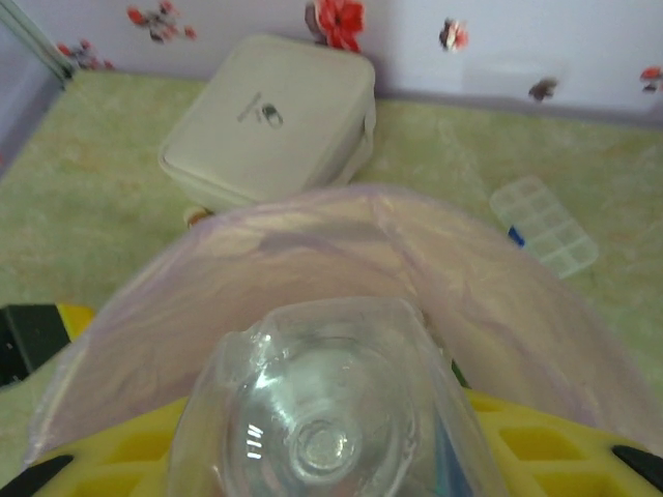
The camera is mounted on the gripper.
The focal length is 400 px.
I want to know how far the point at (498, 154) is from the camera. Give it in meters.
0.544 m from the camera.
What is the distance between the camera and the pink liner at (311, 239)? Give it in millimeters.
Around 239 mm.
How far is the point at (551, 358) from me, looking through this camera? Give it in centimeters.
17.5 cm from the camera.
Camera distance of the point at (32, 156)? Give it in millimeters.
701 mm or so.
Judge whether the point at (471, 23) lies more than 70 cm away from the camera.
No.
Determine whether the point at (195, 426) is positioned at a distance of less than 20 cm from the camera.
Yes.
